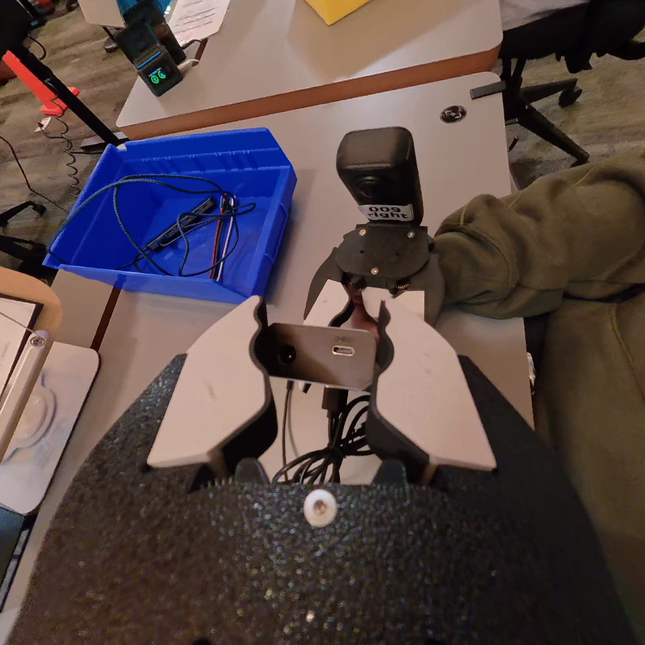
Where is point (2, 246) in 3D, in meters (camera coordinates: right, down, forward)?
(-1.690, -0.402, 1.431)

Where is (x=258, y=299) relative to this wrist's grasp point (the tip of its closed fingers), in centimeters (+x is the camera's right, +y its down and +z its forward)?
(-2.8, 0.0, -2.2)

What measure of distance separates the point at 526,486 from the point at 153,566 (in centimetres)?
7.0

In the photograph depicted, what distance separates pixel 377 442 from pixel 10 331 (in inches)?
17.18

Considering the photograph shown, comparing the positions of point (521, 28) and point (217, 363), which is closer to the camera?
point (217, 363)

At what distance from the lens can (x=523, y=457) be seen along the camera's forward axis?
0.061 m

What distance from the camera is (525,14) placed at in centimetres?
64.9

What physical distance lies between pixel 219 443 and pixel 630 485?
0.315 m

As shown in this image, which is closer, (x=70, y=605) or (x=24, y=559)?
(x=70, y=605)

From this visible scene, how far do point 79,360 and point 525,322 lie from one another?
627 mm

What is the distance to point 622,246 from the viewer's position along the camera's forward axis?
0.762ft

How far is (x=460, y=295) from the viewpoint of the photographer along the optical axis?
26.9 cm

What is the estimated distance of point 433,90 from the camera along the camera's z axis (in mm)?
417

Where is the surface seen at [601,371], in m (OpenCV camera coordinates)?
(0.243, 0.042, 0.236)

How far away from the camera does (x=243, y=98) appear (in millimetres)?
513

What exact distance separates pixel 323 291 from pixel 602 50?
3.537 feet

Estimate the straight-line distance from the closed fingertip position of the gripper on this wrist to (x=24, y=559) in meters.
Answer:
0.530

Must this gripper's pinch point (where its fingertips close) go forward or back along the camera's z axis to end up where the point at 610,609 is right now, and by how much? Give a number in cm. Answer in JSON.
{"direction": "back", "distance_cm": 10.2}

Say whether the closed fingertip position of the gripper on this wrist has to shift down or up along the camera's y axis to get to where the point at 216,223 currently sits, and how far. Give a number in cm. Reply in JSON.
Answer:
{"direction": "up", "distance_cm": 15.2}

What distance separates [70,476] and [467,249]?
0.560 m

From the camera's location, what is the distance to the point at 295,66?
504mm

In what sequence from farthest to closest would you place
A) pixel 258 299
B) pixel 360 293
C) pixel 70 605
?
pixel 360 293, pixel 258 299, pixel 70 605

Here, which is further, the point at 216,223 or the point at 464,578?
the point at 216,223

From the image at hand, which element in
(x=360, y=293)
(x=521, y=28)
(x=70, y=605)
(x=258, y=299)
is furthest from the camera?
(x=521, y=28)

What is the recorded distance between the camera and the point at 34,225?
1863 mm

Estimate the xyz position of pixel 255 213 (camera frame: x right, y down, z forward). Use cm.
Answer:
(-10.6, -17.3, 43.0)

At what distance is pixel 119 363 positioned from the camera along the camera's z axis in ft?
1.338
